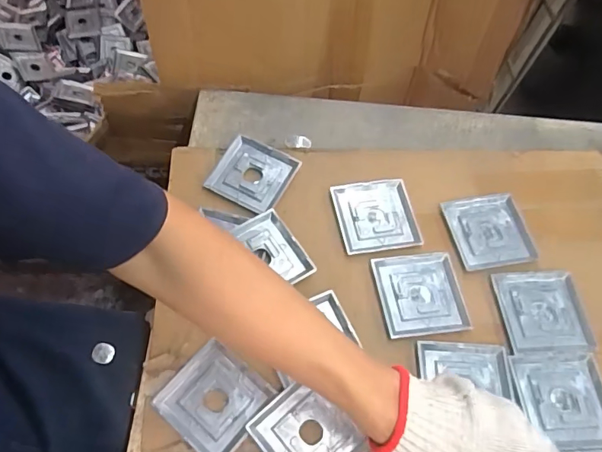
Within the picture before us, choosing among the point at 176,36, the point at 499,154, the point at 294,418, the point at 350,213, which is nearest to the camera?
the point at 294,418

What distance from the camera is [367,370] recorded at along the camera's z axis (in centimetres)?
34.8

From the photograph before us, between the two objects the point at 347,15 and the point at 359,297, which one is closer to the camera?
the point at 359,297

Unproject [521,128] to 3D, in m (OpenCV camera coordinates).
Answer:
(0.288, -0.126, 0.657)

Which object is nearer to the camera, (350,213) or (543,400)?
(543,400)

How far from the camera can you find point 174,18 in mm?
684

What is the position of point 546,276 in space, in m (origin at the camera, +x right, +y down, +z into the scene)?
(0.271, 0.058, 0.551)

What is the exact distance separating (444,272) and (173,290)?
329 millimetres

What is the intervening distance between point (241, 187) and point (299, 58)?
0.29 metres

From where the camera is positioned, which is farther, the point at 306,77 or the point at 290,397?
the point at 306,77

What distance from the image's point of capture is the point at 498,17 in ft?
2.31

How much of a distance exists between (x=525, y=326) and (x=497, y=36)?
0.43 meters

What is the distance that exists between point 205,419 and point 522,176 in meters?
0.48

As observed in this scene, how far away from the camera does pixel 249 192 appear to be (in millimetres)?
566

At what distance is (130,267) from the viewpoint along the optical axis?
323 millimetres

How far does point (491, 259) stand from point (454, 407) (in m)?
0.25

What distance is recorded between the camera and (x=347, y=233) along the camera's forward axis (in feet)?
1.82

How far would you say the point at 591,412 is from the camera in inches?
19.00

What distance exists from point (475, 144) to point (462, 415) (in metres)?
0.40

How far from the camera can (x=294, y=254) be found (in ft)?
1.72

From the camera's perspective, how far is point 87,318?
50.5cm

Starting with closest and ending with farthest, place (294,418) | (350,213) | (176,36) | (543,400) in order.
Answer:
(294,418) < (543,400) < (350,213) < (176,36)

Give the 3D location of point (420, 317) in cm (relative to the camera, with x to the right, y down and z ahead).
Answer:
(12.6, 9.9, 51.1)
